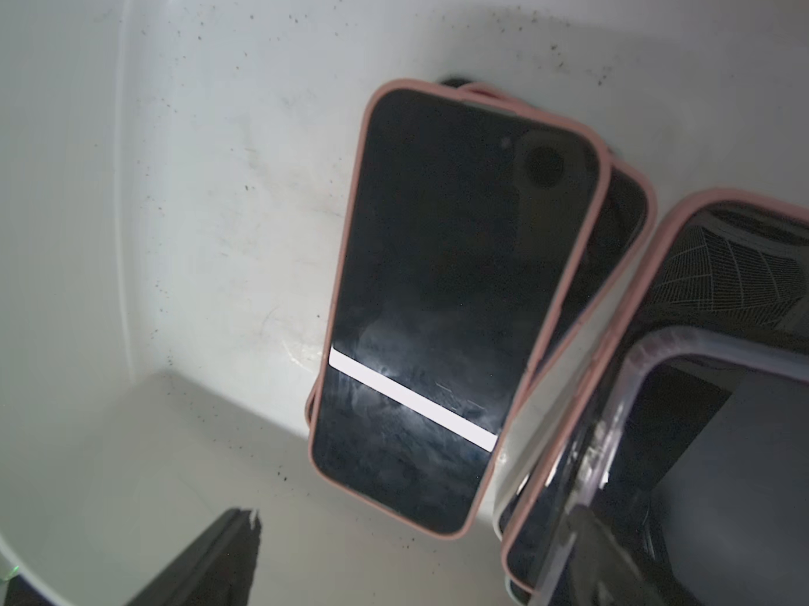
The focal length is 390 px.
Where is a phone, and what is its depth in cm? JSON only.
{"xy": [479, 178], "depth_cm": 11.3}
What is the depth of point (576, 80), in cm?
12.9
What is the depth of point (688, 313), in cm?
11.5
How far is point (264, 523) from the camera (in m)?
0.202
